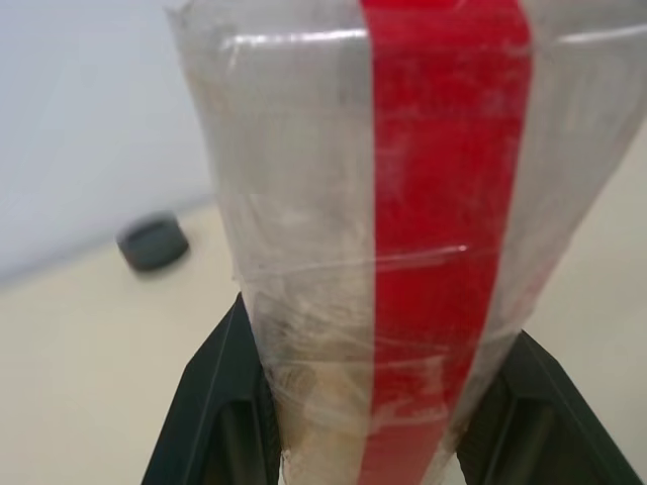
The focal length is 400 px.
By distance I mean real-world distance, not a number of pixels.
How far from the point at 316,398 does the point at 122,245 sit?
419 mm

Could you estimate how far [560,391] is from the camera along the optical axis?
0.064 meters

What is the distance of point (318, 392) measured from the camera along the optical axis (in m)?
0.063

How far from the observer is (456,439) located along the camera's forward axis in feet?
0.221

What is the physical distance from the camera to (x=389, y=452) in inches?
2.57

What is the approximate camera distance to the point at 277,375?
0.209ft

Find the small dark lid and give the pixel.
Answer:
(153, 240)

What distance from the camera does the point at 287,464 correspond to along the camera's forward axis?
71 mm

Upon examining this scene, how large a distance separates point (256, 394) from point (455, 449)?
0.038m

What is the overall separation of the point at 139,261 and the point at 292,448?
389 millimetres

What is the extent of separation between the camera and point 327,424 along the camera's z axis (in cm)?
6.4

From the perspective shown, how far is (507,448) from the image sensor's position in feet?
0.203

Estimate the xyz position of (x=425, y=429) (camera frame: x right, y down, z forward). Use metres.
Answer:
(0.017, 0.030, 0.064)

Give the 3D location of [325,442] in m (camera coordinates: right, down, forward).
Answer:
(0.000, 0.033, 0.066)
